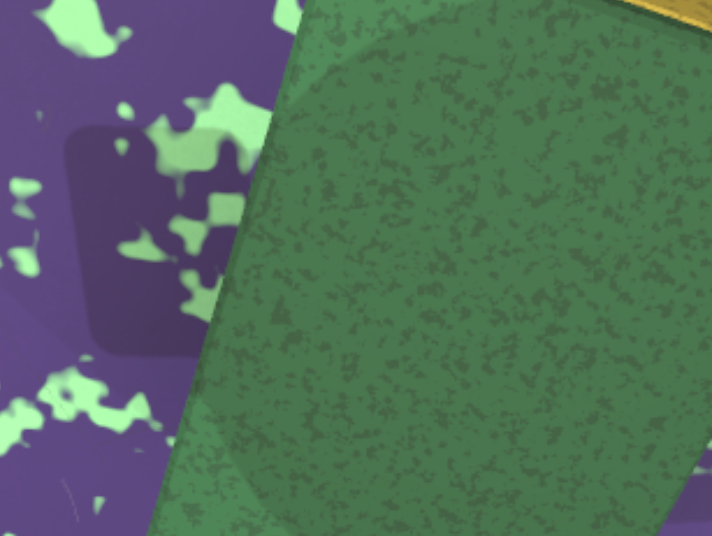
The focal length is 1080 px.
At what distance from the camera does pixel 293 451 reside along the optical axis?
136 millimetres

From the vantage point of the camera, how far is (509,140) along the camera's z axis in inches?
4.49

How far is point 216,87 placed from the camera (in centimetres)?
14.6

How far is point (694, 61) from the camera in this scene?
108 millimetres

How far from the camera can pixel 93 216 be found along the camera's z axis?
15.7 centimetres

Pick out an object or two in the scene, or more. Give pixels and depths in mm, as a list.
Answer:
- sponge (490, 293): 123 mm

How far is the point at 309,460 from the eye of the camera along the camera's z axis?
136mm
